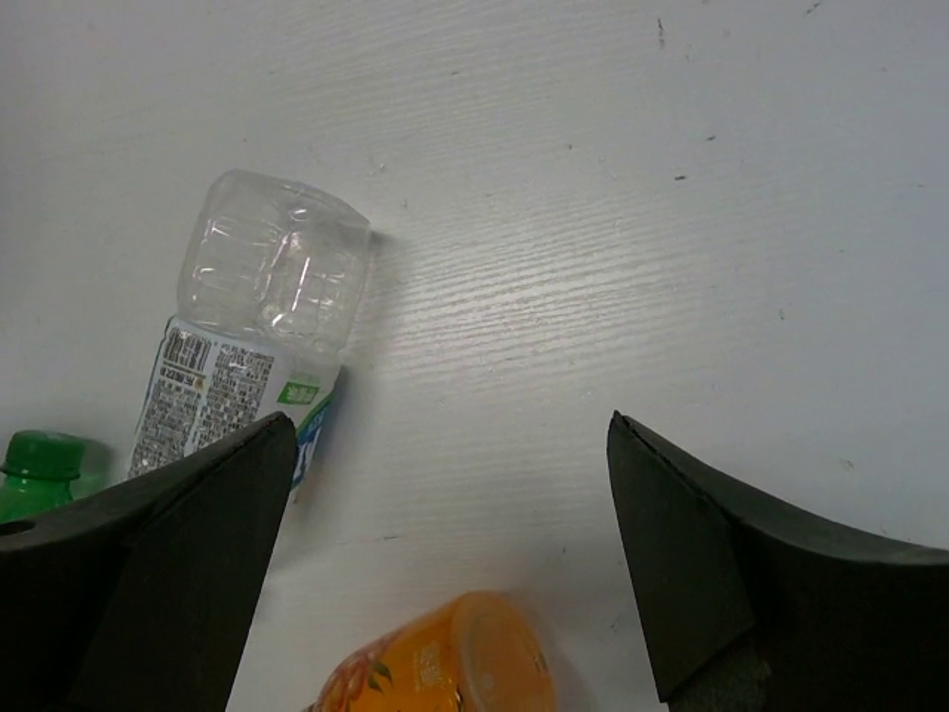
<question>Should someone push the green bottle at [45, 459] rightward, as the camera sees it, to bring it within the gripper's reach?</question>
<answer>yes</answer>
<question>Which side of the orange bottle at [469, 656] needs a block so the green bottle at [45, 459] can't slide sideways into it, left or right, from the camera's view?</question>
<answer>left</answer>
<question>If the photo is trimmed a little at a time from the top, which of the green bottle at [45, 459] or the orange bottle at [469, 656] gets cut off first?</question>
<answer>the green bottle</answer>
